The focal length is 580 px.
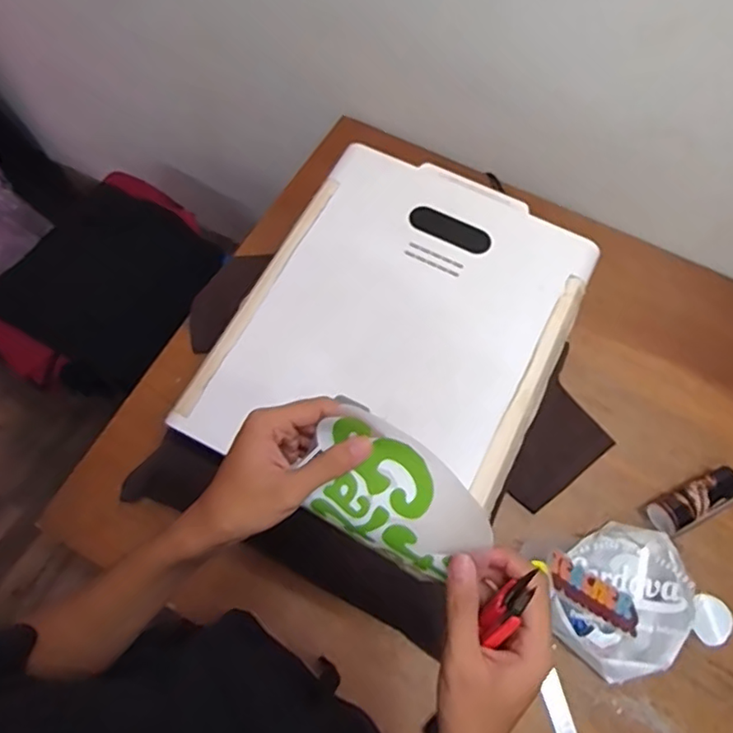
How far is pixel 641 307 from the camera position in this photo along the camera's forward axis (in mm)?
1011

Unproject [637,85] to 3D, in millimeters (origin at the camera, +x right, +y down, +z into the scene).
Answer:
(448, -465, 953)

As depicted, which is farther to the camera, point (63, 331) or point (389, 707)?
point (63, 331)

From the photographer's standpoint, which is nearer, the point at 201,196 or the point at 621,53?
the point at 621,53

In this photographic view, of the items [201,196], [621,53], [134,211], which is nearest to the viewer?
[621,53]

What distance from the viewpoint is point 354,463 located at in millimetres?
379

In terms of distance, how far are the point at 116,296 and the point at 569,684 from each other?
1239 mm

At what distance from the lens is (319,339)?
75.8cm

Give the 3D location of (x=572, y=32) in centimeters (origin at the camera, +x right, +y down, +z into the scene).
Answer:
(33.9, -55.0, 95.0)

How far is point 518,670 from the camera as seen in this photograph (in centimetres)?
34.4

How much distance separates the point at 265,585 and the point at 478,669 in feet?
1.623

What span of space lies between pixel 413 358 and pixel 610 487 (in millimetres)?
373

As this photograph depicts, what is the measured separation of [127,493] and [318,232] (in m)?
0.459

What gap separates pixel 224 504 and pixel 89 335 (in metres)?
1.222

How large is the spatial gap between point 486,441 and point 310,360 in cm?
24.6

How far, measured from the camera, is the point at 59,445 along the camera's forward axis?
5.333 feet

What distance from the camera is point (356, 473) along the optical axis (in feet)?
1.265

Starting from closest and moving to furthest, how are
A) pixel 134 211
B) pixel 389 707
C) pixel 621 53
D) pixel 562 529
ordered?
pixel 389 707
pixel 562 529
pixel 621 53
pixel 134 211

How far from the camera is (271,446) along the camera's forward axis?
379 mm

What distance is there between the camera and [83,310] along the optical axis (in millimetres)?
1389

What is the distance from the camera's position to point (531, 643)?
347mm

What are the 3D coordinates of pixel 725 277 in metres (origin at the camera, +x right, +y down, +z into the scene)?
(0.653, -0.161, 1.049)

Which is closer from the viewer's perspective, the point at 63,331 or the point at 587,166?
the point at 587,166
